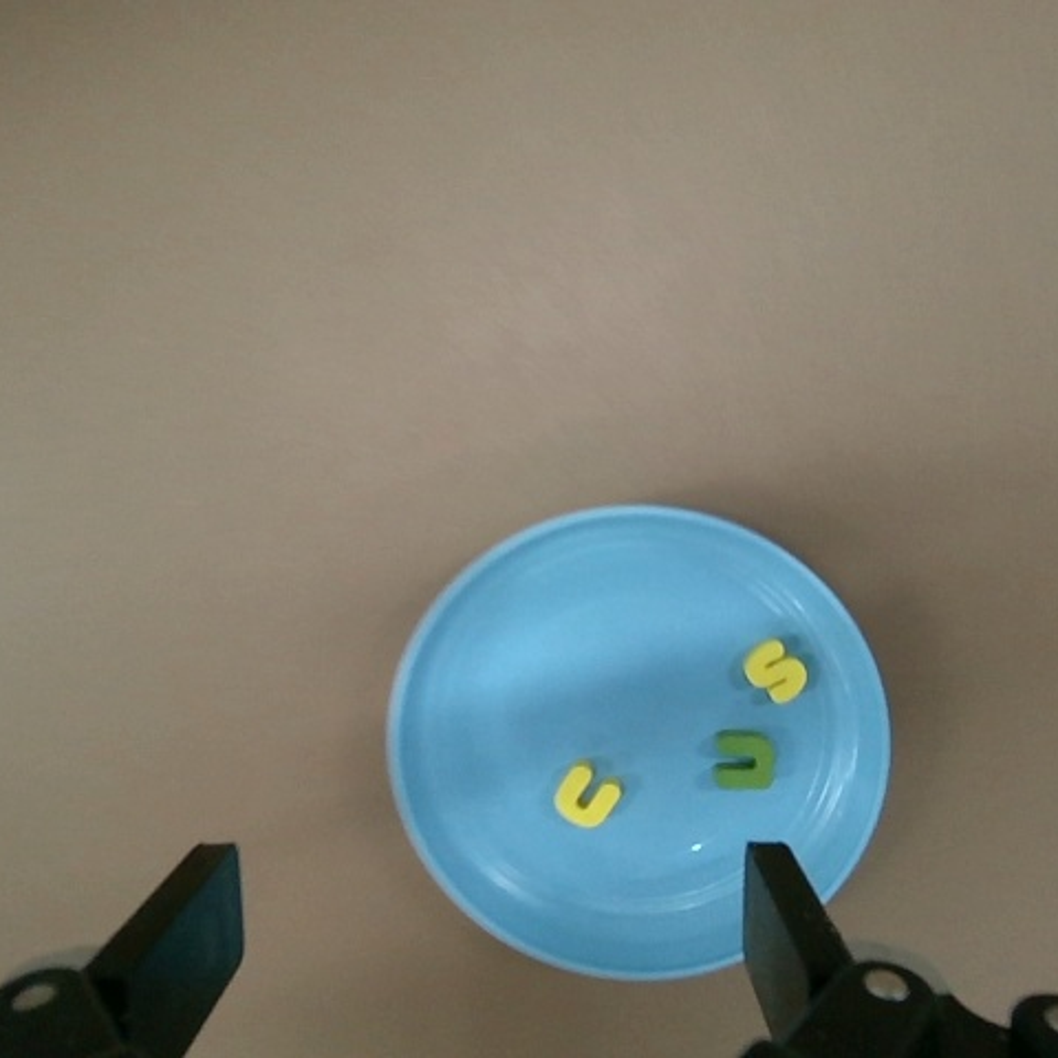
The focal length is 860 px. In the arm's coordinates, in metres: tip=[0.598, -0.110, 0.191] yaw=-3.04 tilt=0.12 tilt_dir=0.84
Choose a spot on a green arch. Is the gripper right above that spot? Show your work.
Green arch: pixel (741, 761)
Spot straight below the gripper: (564, 612)
Offset right in the image: about 0.073 m
Offset up in the image: about -0.065 m
Image right, in the arm's axes = (cos(yaw), sin(yaw)) = (cos(-3.04), sin(-3.04)) = (-0.995, -0.101)
Image up, in the arm's axes = (-sin(yaw), cos(yaw)) = (0.101, -0.995)
Move = offset right * image right + offset up * image up = 0.073 * (-0.995, -0.101) + (-0.065) * (0.101, -0.995) = (-0.079, 0.057) m
Goal = tip + move = (0.598, -0.110) + (-0.079, 0.057) = (0.519, -0.053) m
Distance to move = sqrt((-0.079)^2 + 0.057^2) = 0.097 m
Lined up (within 0.02 m)? 0.097 >= 0.02, so no
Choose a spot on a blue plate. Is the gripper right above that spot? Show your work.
Blue plate: pixel (587, 640)
Spot straight below the gripper: (564, 612)
Offset right in the image: about 0.009 m
Offset up in the image: about -0.012 m
Image right, in the arm's axes = (cos(yaw), sin(yaw)) = (cos(-3.04), sin(-3.04)) = (-0.995, -0.101)
Image up, in the arm's axes = (-sin(yaw), cos(yaw)) = (0.101, -0.995)
Move = offset right * image right + offset up * image up = 0.009 * (-0.995, -0.101) + (-0.012) * (0.101, -0.995) = (-0.010, 0.011) m
Goal = tip + move = (0.598, -0.110) + (-0.010, 0.011) = (0.588, -0.099) m
Distance to move = sqrt((-0.010)^2 + 0.011^2) = 0.015 m
Lined up (within 0.02 m)? 0.015 < 0.02, so yes
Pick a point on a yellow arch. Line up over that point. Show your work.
Yellow arch: pixel (585, 805)
Spot straight below the gripper: (564, 612)
Offset right in the image: about 0.008 m
Offset up in the image: about -0.082 m
Image right, in the arm's axes = (cos(yaw), sin(yaw)) = (cos(-3.04), sin(-3.04)) = (-0.995, -0.101)
Image up, in the arm's axes = (-sin(yaw), cos(yaw)) = (0.101, -0.995)
Move = offset right * image right + offset up * image up = 0.008 * (-0.995, -0.101) + (-0.082) * (0.101, -0.995) = (-0.016, 0.081) m
Goal = tip + move = (0.598, -0.110) + (-0.016, 0.081) = (0.582, -0.029) m
Distance to move = sqrt((-0.016)^2 + 0.081^2) = 0.083 m
Lined up before moving (within 0.02 m)? 0.083 >= 0.02, so no
